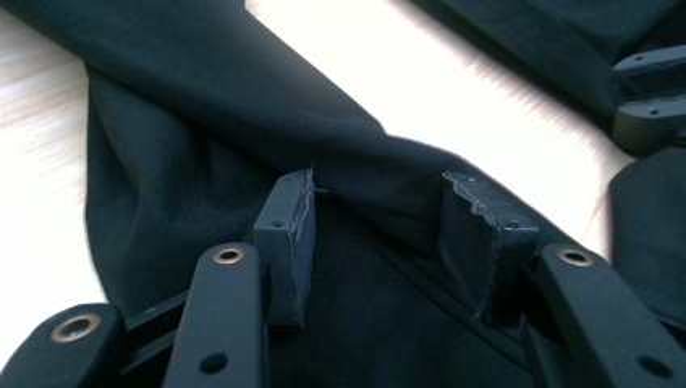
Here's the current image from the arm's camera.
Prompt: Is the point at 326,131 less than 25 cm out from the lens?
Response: Yes

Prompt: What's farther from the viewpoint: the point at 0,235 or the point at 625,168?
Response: The point at 625,168

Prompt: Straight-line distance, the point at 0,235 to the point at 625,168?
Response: 22.7 cm

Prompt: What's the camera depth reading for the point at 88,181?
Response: 9.8 cm

